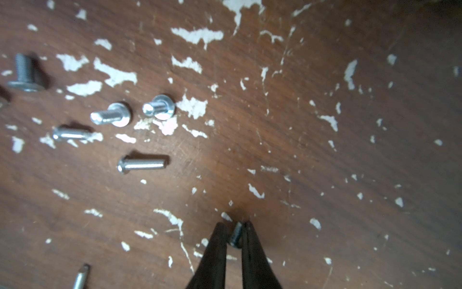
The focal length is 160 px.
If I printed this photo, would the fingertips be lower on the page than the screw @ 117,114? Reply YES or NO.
YES.

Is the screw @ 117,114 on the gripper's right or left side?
Left.

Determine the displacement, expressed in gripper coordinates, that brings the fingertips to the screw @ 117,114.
0.058 metres left, then 0.062 metres up, then 0.015 metres forward.

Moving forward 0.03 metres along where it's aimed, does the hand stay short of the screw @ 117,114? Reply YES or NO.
NO.

